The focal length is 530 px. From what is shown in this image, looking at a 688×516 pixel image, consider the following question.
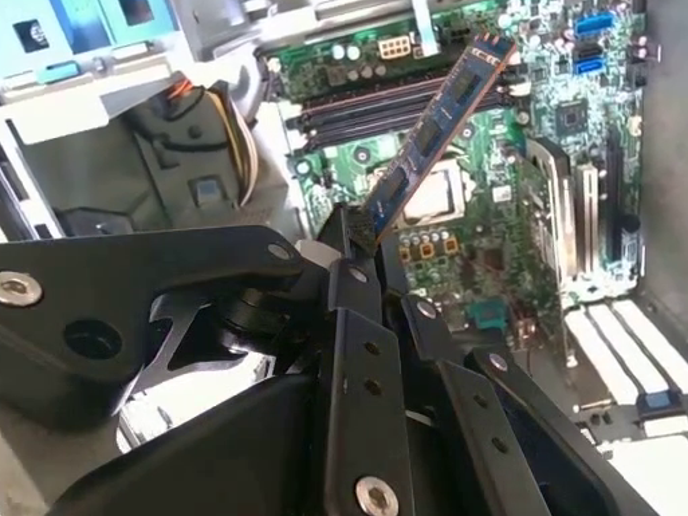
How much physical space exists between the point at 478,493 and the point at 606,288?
1.332ft

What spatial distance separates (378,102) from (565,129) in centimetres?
13.3

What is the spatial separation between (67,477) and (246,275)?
0.049 meters

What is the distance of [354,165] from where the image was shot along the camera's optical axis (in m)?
0.384

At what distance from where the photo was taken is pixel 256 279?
0.344 ft

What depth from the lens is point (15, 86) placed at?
0.218 meters

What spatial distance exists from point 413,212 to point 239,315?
0.301 m

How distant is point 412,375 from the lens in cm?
10.4

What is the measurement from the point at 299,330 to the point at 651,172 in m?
0.355

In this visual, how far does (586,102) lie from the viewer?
36.1cm

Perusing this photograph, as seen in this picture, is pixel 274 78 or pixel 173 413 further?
pixel 274 78

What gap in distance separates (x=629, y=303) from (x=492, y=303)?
11.1cm

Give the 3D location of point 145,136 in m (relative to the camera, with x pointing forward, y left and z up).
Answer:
(0.383, 0.144, 0.088)

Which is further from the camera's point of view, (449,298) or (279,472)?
(449,298)

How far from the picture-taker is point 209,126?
0.381 metres

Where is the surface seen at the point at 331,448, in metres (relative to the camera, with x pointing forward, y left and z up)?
(0.068, 0.002, -0.025)

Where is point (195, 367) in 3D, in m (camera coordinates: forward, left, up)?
(0.100, 0.028, -0.021)

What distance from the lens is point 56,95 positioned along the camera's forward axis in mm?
218

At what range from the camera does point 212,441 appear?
68mm

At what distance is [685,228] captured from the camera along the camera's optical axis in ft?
1.137

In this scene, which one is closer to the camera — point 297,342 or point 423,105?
point 297,342

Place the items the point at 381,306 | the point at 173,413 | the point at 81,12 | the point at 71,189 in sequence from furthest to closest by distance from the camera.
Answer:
the point at 173,413 → the point at 71,189 → the point at 81,12 → the point at 381,306

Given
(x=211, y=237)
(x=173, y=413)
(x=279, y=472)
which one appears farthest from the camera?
(x=173, y=413)
